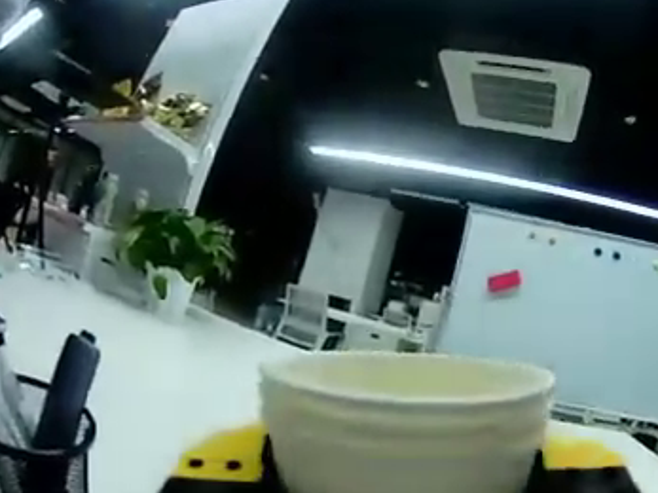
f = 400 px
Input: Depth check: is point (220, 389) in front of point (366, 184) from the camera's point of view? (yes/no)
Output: yes
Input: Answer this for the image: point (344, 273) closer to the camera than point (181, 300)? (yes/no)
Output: no
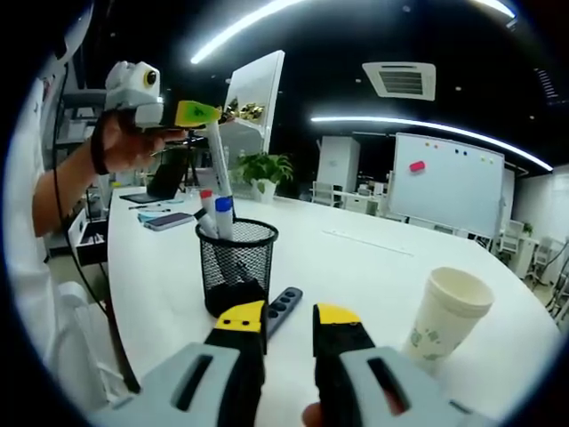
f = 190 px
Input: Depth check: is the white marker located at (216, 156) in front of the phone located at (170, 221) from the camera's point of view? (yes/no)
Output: yes
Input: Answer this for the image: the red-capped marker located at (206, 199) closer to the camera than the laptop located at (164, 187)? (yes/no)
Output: yes
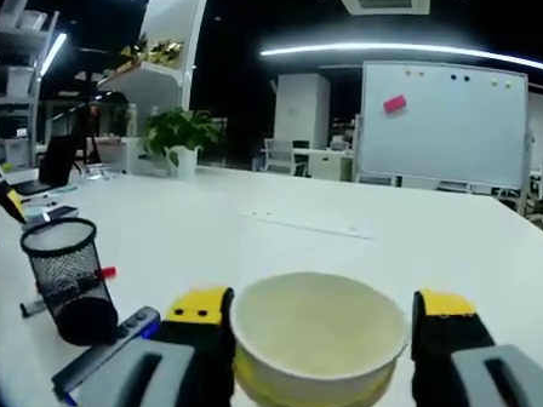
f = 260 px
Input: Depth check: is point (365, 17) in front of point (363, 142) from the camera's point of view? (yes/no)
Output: no
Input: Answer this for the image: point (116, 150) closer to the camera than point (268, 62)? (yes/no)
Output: yes
